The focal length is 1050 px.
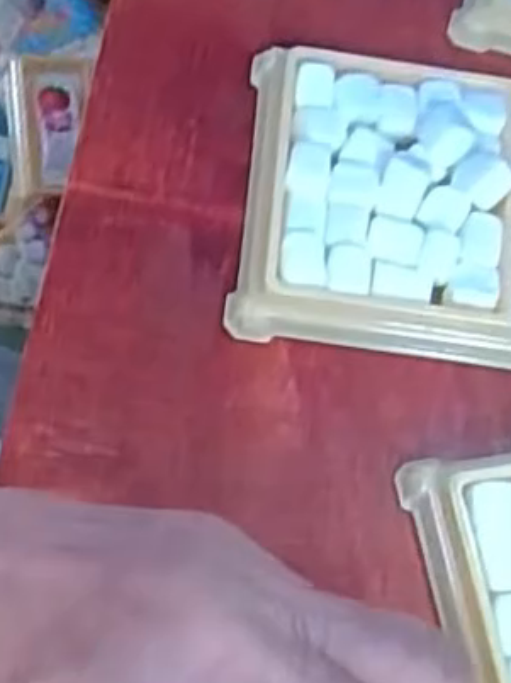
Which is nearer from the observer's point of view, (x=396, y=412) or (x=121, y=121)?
(x=396, y=412)

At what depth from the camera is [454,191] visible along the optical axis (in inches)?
10.19

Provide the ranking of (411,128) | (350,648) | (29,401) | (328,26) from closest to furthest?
(350,648) < (29,401) < (411,128) < (328,26)

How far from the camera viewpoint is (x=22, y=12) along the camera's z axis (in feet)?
1.852

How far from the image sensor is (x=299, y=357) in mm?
250

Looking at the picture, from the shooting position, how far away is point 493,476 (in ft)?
0.762

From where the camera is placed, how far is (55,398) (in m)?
0.238

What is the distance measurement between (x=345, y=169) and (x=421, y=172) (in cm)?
1.8

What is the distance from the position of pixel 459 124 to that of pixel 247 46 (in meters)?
0.062

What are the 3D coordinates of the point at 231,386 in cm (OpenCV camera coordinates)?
(-0.6, 1.1, 24.5)

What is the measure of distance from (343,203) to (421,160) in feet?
0.071

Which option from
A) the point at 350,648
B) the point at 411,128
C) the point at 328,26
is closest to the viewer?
the point at 350,648

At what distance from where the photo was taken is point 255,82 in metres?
0.279

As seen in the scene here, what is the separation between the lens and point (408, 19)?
0.295 metres

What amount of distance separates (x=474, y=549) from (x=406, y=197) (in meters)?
0.085

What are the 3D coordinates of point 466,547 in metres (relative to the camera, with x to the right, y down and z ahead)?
(0.046, 0.045, 0.227)

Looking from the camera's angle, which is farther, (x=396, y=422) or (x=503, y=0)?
(x=503, y=0)

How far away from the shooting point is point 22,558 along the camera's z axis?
0.534 feet

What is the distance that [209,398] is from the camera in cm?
24.4

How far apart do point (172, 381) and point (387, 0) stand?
127mm

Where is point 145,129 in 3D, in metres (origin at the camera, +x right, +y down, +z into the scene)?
(-0.028, -0.053, 0.272)

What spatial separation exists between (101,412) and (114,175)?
6.2 centimetres

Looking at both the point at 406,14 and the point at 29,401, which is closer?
the point at 29,401
